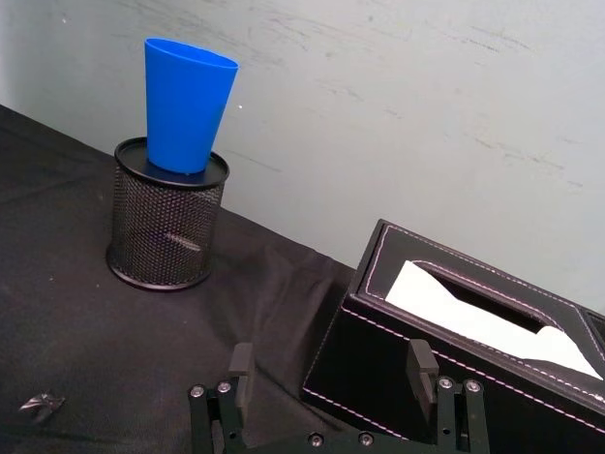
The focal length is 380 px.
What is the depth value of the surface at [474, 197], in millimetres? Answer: About 638 millimetres
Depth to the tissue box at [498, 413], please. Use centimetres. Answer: About 21.0 centimetres
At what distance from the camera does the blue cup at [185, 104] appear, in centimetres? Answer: About 24.7 centimetres
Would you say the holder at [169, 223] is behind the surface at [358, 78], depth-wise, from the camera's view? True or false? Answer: False
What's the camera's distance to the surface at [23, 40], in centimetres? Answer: About 79.6 centimetres
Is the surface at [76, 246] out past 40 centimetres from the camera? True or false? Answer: False
